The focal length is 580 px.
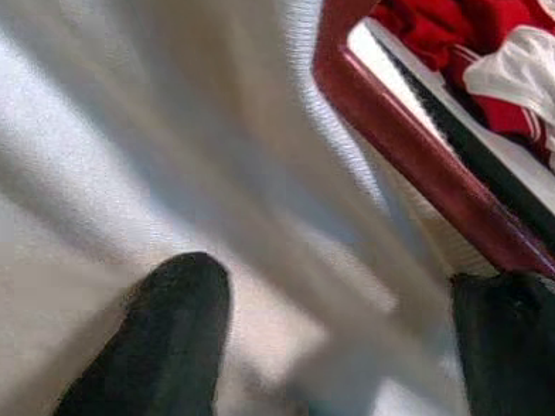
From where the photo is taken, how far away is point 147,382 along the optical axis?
67mm

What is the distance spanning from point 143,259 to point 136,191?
0.012 metres

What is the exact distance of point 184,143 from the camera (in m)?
0.097

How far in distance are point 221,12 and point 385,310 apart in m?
0.063

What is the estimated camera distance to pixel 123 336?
0.081m

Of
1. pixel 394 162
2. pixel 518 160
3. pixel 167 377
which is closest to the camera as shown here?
pixel 167 377

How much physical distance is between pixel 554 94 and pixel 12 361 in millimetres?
621

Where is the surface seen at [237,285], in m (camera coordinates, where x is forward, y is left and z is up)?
(0.107, 0.007, -0.015)

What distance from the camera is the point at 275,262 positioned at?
0.354 ft

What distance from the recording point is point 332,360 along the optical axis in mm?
113

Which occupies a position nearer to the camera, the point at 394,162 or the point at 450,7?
the point at 394,162

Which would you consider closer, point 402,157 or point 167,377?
point 167,377

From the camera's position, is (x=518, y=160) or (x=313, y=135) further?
(x=518, y=160)

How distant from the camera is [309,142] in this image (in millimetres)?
95

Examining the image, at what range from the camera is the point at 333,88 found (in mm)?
90

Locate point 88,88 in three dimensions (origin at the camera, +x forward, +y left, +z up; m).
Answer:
(0.091, 0.029, 0.018)

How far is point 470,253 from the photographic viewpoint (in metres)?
0.106

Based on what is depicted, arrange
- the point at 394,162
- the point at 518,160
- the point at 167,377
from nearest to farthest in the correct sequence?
1. the point at 167,377
2. the point at 394,162
3. the point at 518,160

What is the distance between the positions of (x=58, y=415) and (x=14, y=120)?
0.150ft

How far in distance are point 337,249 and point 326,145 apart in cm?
2.2

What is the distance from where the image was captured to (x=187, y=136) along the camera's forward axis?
0.096 metres

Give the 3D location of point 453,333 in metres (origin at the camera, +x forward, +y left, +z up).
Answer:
(0.108, -0.034, -0.024)

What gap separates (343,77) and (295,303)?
4.4 centimetres
